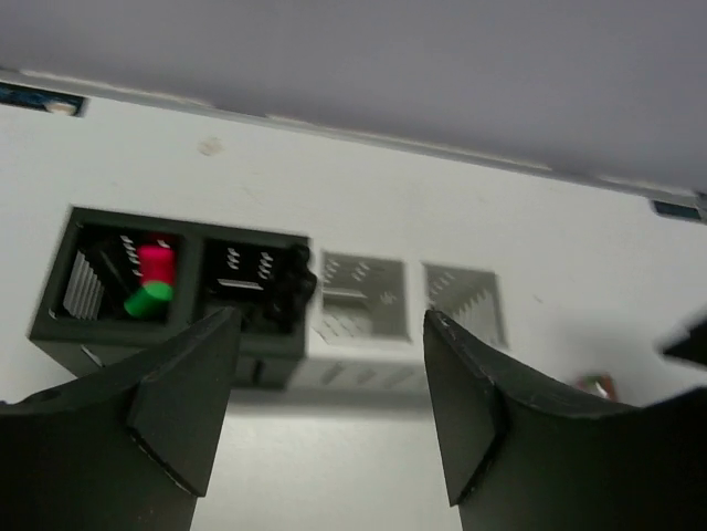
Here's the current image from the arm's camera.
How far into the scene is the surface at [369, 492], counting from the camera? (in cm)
41.5
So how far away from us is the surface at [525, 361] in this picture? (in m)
0.524
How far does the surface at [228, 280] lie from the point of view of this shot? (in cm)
39.9
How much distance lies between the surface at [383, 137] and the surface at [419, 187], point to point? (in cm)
9.9
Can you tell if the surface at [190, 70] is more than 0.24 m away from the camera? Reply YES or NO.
YES
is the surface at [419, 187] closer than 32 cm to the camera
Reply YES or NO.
NO
